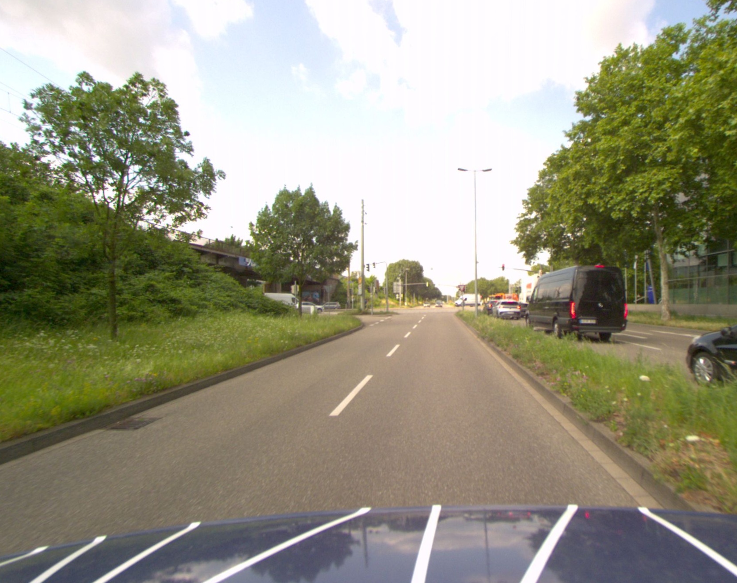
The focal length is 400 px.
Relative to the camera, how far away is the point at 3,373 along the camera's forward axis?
27.8 feet

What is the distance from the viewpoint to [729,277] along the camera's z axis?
28.3 meters

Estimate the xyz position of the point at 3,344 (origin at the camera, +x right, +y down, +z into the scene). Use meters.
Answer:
(-7.48, 1.15, 9.95)

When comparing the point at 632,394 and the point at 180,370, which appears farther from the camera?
the point at 180,370

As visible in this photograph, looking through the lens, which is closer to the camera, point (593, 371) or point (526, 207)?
point (593, 371)

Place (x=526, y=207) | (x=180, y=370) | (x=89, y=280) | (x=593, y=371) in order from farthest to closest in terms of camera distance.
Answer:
1. (x=526, y=207)
2. (x=89, y=280)
3. (x=180, y=370)
4. (x=593, y=371)

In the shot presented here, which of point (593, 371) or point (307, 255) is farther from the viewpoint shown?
point (307, 255)

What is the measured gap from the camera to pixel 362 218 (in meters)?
46.6

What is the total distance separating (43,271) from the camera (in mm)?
15122

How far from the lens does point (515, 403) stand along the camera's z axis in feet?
21.0

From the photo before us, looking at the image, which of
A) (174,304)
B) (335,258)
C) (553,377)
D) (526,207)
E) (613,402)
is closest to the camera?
(613,402)

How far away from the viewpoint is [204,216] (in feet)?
44.3

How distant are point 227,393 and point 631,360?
10001 millimetres

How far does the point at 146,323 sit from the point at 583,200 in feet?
75.2

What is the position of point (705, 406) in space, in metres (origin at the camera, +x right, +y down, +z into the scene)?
(3.54, 1.20, 3.62)

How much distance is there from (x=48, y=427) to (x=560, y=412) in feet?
21.2

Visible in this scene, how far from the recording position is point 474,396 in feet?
23.2

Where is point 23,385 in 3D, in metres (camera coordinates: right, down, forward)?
(-5.24, 1.48, 7.30)

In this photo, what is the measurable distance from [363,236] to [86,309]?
3338cm

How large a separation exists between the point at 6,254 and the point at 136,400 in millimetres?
11072

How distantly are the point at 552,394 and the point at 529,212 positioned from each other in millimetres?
35848

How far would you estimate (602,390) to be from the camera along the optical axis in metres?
5.16

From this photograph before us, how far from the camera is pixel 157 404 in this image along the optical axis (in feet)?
23.5
